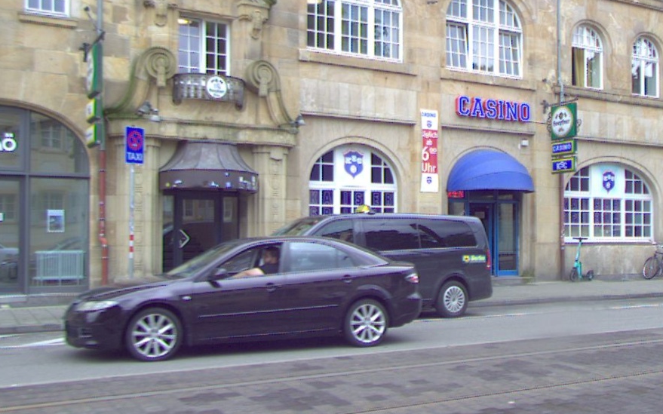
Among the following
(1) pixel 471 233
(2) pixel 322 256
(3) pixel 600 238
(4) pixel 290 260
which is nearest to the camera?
(4) pixel 290 260

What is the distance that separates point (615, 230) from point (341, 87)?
1064cm

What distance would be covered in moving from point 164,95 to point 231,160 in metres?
1.96

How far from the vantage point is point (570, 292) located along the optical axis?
1749 cm

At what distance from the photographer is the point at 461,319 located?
1192cm

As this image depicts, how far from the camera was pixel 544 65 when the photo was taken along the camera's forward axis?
69.6 feet

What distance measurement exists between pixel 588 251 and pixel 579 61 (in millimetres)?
5556

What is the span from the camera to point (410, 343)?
8526mm

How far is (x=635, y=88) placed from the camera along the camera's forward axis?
23.2 meters

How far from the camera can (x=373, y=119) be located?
61.4 feet

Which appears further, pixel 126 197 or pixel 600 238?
pixel 600 238

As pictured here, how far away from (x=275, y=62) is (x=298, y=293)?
360 inches

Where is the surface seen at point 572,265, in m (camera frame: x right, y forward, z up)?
(6.96, 21.07, -1.60)

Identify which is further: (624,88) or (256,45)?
(624,88)

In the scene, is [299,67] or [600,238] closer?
[299,67]

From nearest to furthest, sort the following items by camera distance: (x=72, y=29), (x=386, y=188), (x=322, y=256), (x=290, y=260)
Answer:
(x=290, y=260) < (x=322, y=256) < (x=72, y=29) < (x=386, y=188)

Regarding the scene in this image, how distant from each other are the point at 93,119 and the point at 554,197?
13107mm

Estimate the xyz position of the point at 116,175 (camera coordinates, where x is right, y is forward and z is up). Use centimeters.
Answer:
(-440, 1547, 63)

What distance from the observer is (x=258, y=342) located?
31.0 feet

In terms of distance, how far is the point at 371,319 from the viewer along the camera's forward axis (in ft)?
31.6

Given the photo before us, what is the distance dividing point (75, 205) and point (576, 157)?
14.1 m

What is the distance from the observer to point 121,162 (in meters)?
15.3

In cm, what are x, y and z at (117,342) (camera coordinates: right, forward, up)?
(-267, 941, -163)
